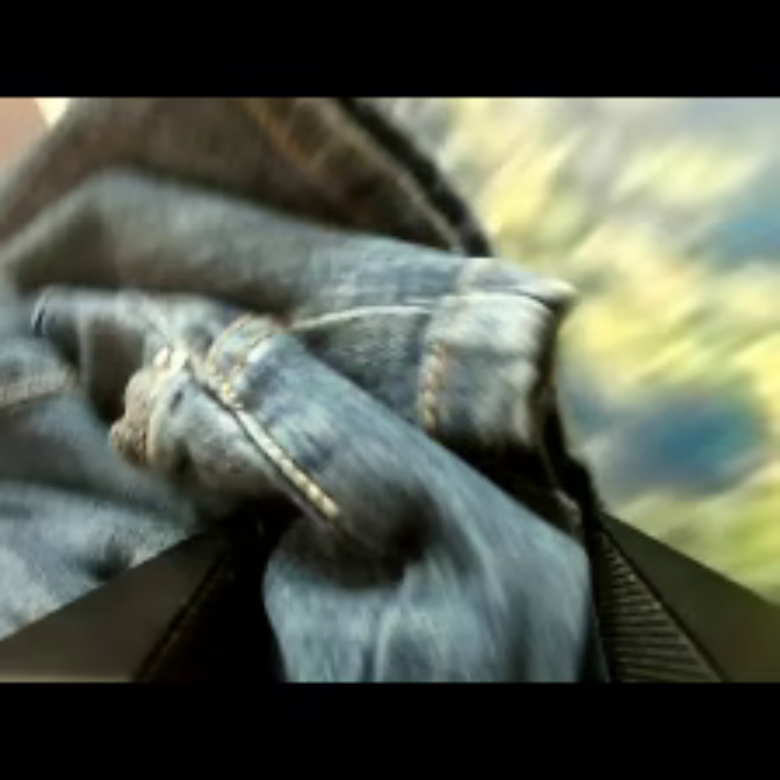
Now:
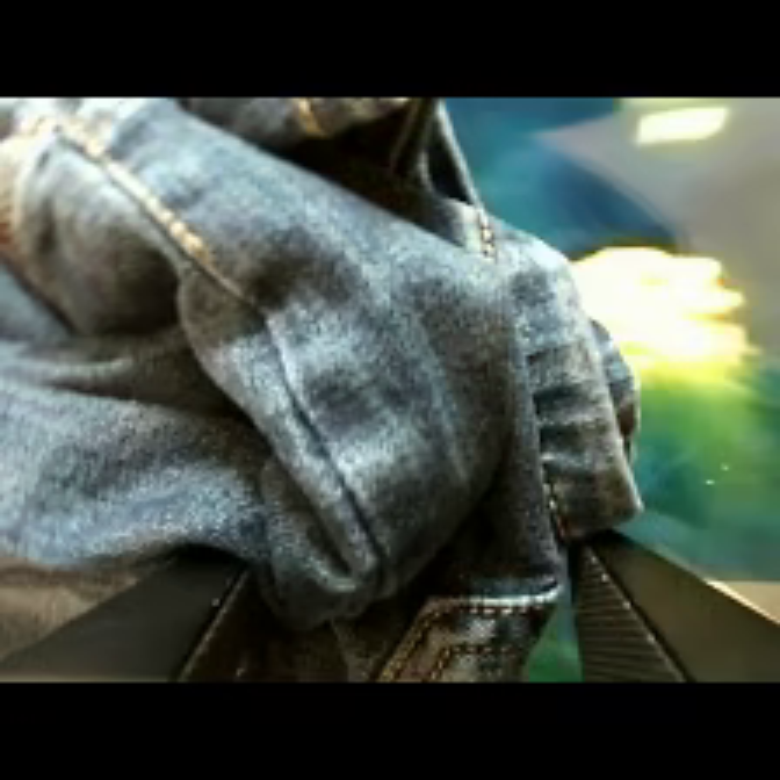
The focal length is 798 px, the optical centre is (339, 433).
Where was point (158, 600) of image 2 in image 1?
on the gripper
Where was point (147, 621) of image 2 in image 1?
on the gripper
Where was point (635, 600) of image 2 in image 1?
on the gripper
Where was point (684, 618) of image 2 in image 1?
on the gripper
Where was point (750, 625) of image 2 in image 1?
on the gripper
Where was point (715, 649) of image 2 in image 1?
on the gripper
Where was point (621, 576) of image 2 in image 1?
on the gripper
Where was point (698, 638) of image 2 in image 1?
on the gripper
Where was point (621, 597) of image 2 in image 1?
on the gripper
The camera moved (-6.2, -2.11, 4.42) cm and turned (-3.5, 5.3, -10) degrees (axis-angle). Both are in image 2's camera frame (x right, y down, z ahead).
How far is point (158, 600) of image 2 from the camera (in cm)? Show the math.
In image 1: it moves with the camera, so can't triangulate
Depth by eye ~ 11.9 cm
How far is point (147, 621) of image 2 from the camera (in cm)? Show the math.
In image 1: it moves with the camera, so can't triangulate
Depth by eye ~ 11.3 cm
